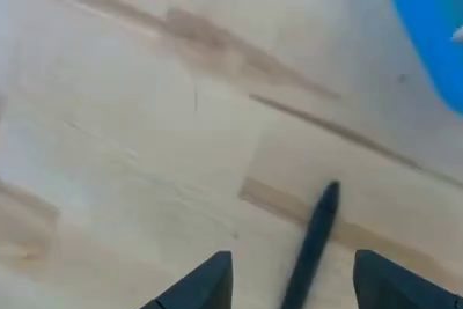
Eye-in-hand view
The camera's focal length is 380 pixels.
Input: how far ahead of the gripper tips is the pen @ <291, 298> along its axis
Use centimetres. No need to be exact.
Output: 5
Input: Give the vertical distance between the gripper's pointing direction and the pen @ <291, 298> in the hand-mounted camera view. Use centimetres. No need to be exact. Positive means up.
Output: -5
